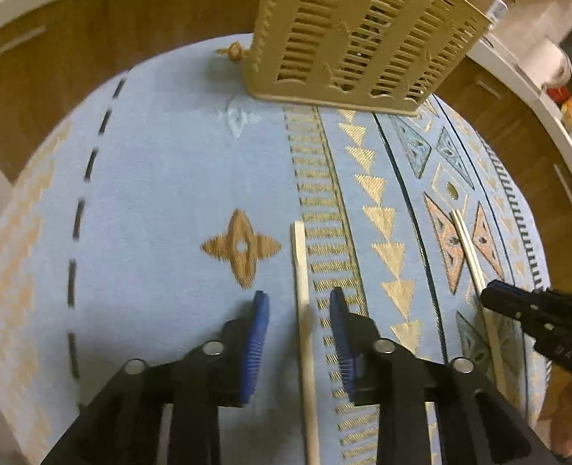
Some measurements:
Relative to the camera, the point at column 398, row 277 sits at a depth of 6.4 inches.
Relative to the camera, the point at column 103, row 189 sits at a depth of 5.4 inches.
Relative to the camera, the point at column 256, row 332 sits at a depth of 3.8 inches.
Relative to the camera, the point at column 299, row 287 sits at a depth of 5.7 inches.
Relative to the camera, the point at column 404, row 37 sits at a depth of 5.7 inches.
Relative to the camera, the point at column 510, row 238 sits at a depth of 8.6 inches.
